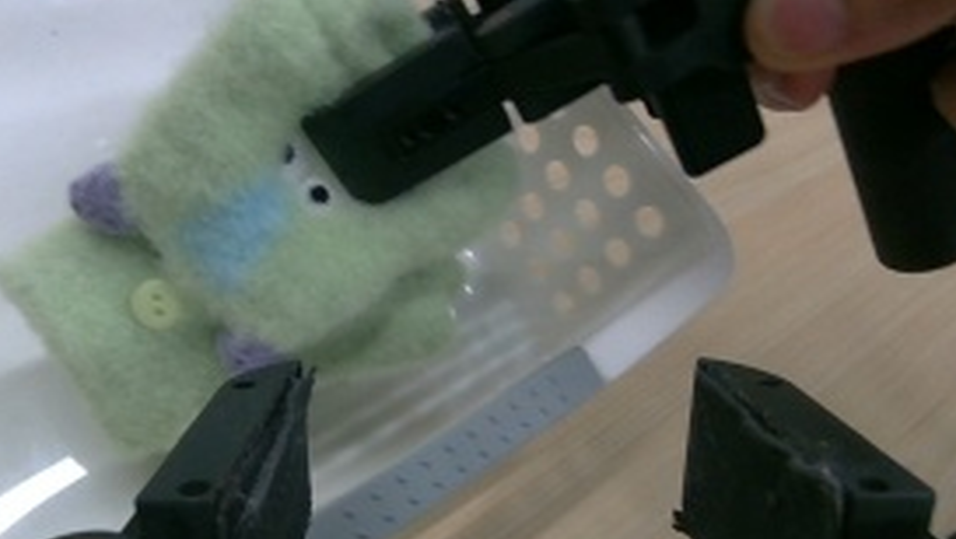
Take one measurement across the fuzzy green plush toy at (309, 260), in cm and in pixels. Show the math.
Physical size ≈ 8.0 cm
Opposite edges: (145, 113), (416, 356)
Size in the image = √((416 - 145)² + (356 - 113)²) = 364 px
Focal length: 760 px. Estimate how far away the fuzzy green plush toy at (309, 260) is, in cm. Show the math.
Depth = focal length · physical size / size in the image = 760 · 8.0 / 364 = 16.7 cm
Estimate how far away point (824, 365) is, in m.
0.323
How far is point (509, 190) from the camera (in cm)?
17.5
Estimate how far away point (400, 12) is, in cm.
15.4
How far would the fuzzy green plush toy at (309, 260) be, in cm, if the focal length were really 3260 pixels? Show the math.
Depth = focal length · physical size / size in the image = 3260 · 8.0 / 364 = 71.6 cm
